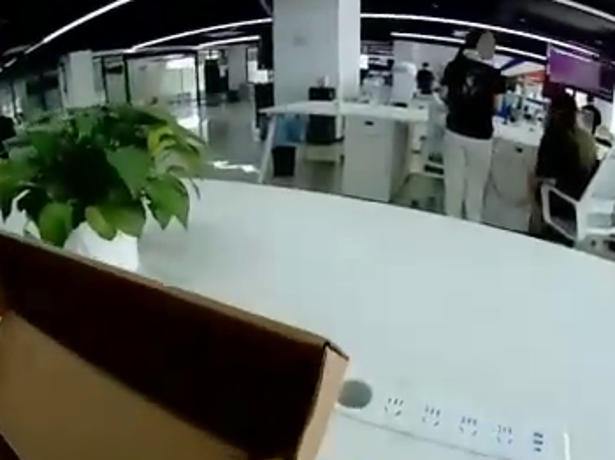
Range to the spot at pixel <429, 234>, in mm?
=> Estimated at 754 millimetres.
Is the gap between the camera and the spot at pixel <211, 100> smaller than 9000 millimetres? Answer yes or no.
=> Yes
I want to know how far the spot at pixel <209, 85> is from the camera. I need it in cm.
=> 574.9 centimetres or so.
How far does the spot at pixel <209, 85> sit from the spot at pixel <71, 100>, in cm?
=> Looks like 244.6 centimetres.
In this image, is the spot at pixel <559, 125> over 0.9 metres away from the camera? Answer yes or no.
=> Yes
